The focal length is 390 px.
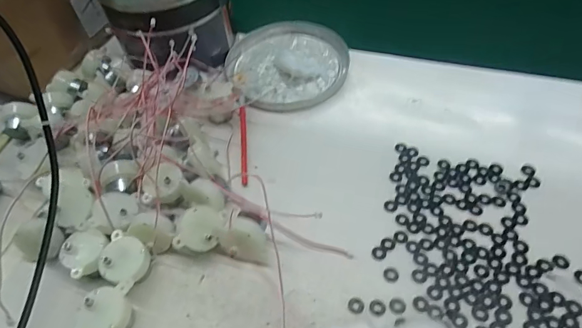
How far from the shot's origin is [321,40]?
443 mm

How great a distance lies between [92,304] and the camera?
25.4cm

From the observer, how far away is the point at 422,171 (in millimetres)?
331

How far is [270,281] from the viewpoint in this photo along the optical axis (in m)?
0.282

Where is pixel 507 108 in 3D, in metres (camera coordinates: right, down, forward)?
(0.198, -0.051, 0.361)

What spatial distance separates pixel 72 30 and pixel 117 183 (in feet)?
0.715

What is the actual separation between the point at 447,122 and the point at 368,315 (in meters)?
0.193

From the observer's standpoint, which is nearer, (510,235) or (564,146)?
(510,235)

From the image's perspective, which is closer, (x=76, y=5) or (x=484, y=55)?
(x=76, y=5)

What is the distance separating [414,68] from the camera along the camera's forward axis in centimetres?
40.8

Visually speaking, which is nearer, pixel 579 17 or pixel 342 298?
pixel 342 298

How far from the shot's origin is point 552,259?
27.6cm

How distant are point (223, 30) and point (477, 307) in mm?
341

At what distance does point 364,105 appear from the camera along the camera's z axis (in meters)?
0.385

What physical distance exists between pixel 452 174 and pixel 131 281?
0.259 metres

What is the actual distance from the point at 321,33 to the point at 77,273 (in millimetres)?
337

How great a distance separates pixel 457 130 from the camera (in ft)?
1.161

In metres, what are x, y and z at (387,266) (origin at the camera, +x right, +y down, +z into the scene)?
(0.069, 0.074, 0.283)

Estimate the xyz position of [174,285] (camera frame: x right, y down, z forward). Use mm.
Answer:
(-85, 88, 286)

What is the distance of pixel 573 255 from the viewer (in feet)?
0.912

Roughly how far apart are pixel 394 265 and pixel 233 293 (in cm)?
11.7

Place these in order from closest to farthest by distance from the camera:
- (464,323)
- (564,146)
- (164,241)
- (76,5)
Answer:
1. (464,323)
2. (164,241)
3. (564,146)
4. (76,5)

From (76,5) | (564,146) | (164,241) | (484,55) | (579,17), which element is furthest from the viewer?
(484,55)
